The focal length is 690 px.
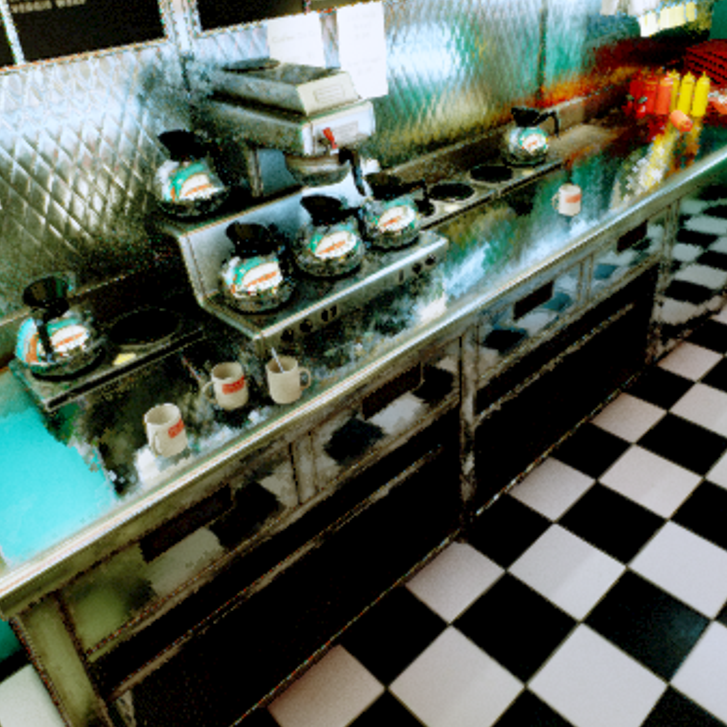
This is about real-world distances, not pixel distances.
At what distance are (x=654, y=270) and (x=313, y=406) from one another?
216 cm

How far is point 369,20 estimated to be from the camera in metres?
2.58

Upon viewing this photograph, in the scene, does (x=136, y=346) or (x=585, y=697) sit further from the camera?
(x=585, y=697)

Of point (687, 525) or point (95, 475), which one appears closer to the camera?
point (95, 475)

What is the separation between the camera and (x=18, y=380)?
6.76 feet

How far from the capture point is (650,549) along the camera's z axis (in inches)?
112

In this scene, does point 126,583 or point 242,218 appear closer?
point 126,583

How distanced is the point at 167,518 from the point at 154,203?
3.67 ft

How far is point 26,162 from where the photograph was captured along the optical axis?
1.98m

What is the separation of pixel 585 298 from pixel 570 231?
32 centimetres

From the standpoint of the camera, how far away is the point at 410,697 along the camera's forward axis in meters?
2.42

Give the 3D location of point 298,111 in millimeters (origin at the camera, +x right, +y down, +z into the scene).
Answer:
(-181, -717, 1893)

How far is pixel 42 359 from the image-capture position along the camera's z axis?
1.90 meters

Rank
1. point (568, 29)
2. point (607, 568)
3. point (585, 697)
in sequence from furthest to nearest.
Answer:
point (568, 29) → point (607, 568) → point (585, 697)

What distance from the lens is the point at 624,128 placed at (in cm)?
372

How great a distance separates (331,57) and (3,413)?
5.52 feet

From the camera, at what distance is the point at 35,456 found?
5.89 ft

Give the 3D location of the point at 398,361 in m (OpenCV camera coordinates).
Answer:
(0.11, -0.02, 2.08)

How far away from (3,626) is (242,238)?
1.70m

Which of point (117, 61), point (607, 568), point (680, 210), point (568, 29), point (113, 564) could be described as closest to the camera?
point (113, 564)

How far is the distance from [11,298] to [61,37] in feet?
2.57

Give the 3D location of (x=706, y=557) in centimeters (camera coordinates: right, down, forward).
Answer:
(136, 75, 278)

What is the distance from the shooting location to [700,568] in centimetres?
274
